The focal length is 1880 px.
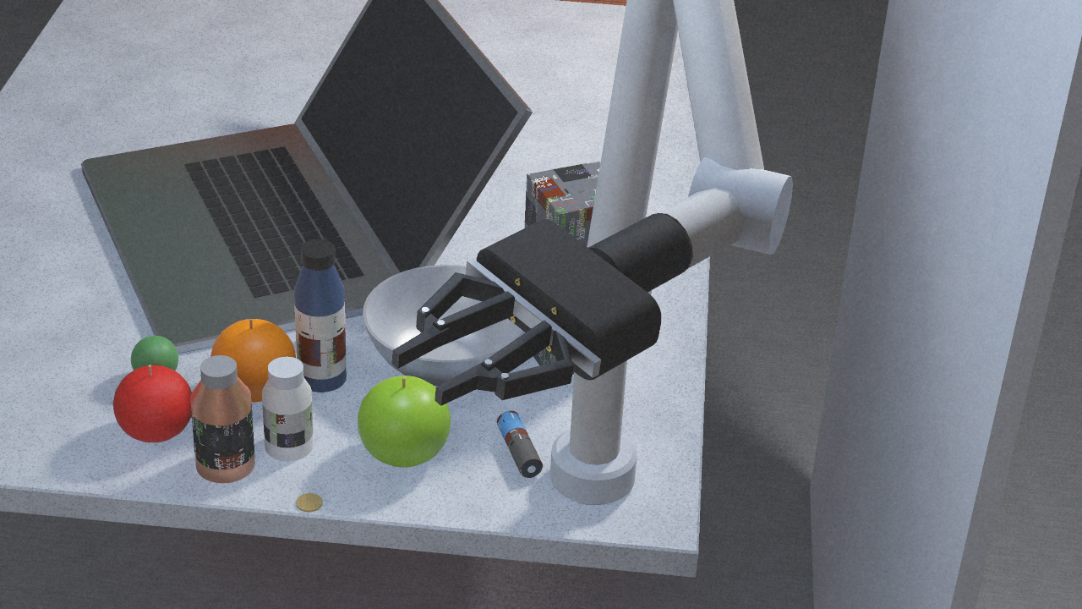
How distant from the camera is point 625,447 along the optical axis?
1611 mm

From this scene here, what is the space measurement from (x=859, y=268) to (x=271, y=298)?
919 mm

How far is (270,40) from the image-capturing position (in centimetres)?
227.1

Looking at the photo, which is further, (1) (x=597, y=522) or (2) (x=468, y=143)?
(2) (x=468, y=143)

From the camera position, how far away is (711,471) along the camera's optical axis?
2.858 m

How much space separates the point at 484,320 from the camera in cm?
118.7

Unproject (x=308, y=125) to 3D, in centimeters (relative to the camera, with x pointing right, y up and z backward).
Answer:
(-25.4, 19.6, -205.9)

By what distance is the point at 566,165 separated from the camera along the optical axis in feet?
6.755

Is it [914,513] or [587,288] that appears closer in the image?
[587,288]

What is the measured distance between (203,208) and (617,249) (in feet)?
2.699

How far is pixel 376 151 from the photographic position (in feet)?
6.353

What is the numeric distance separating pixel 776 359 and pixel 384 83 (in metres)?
1.304

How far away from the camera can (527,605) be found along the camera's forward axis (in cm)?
260.7

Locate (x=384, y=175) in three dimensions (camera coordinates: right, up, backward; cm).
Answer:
(-16.0, 13.1, -191.2)

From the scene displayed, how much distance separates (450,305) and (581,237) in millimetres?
475

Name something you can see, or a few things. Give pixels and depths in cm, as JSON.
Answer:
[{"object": "bottle", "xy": [222, 422], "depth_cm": 156.6}, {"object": "laptop", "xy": [315, 177], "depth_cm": 199.4}]

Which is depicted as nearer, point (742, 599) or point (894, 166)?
point (894, 166)

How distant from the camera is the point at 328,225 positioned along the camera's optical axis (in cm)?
191.7
